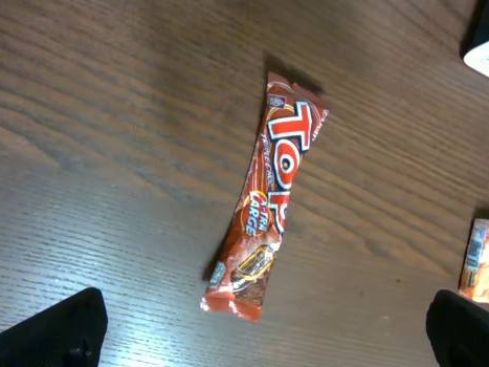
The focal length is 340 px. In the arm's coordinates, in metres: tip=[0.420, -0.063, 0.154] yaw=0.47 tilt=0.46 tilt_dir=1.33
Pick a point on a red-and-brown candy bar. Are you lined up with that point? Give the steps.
Red-and-brown candy bar: at (264, 199)
Going straight down, the gripper lands at: (194, 212)
Offset right in the image ≈ 0.046 m
Offset up in the image ≈ 0.010 m
Image right, in the arm's axes = (cos(yaw), sin(yaw)) = (cos(0.47), sin(0.47)) = (0.892, 0.453)
Image up, in the arm's axes = (-sin(yaw), cos(yaw)) = (-0.453, 0.892)
Move = offset right × image right + offset up × image up = 0.046 × (0.892, 0.453) + 0.010 × (-0.453, 0.892) = (0.037, 0.030) m
New position = tip + move = (0.420, -0.063) + (0.037, 0.030) = (0.457, -0.033) m
Distance to move = √(0.037² + 0.030²) = 0.048 m
Lined up (within 0.02 m)? 0.048 ≥ 0.02, so no
